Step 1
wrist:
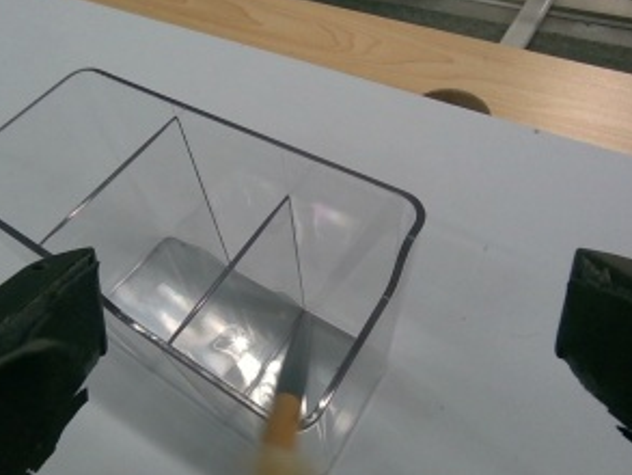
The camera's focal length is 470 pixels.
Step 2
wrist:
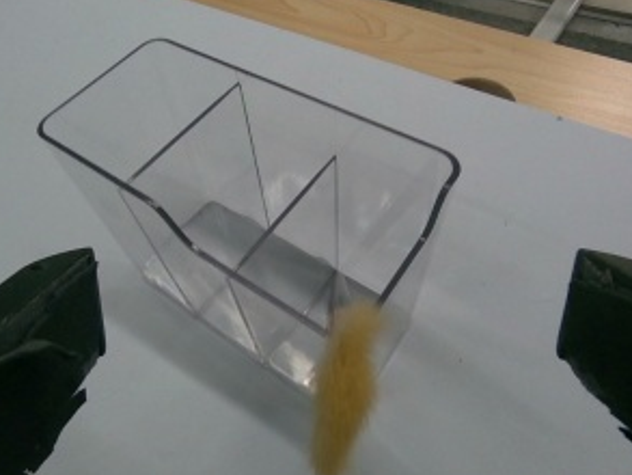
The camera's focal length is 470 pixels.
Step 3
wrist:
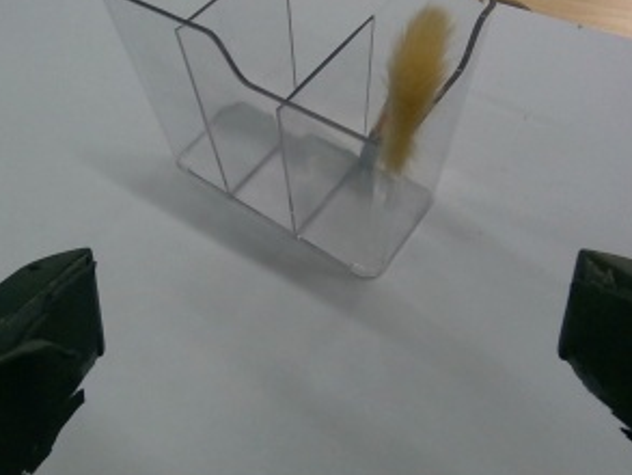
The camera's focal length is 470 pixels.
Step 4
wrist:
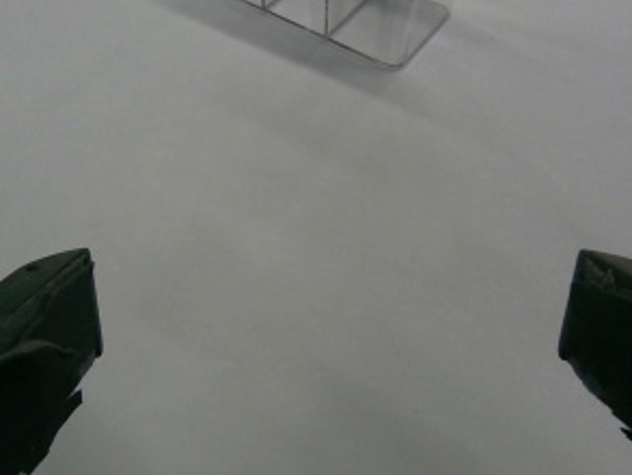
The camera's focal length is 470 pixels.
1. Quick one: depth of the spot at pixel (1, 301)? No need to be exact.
It's about 7 centimeters away.
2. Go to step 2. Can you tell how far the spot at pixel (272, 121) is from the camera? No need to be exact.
The camera is 17 centimeters from the spot at pixel (272, 121).
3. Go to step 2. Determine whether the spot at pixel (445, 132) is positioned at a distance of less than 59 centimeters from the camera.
yes
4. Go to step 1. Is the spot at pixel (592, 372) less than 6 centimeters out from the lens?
no
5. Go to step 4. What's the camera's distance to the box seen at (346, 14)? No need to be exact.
Depth: 25 centimeters.
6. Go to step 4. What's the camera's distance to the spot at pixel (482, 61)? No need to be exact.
Estimated at 24 centimeters.
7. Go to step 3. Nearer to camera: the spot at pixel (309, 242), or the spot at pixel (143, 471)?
The spot at pixel (143, 471) sits closer.
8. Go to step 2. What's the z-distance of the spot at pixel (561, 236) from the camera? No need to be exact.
Maybe 24 centimeters.
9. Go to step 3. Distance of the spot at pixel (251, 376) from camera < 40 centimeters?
yes
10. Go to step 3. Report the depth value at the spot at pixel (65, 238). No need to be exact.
About 23 centimeters from the camera.
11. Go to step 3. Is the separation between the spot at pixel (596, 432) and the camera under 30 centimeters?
yes
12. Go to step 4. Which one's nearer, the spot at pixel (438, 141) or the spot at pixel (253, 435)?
Looks like the spot at pixel (253, 435).
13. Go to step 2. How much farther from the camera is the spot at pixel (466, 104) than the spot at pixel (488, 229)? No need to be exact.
Estimated 5 centimeters.
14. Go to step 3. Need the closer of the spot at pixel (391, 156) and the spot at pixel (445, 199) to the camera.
The nearer one is the spot at pixel (391, 156).
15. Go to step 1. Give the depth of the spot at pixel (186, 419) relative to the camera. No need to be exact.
The spot at pixel (186, 419) sits about 19 centimeters away.
